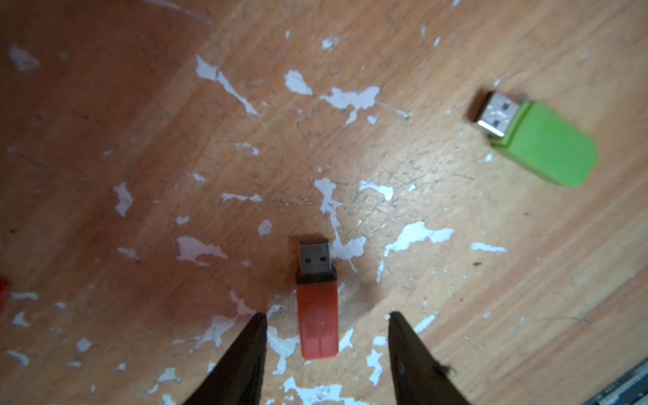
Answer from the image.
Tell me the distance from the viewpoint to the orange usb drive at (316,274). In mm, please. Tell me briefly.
The estimated depth of the orange usb drive at (316,274) from the camera is 92 millimetres.

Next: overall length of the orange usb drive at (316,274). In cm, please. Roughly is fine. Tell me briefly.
A ruler laid along the orange usb drive at (316,274) would read about 5 centimetres.

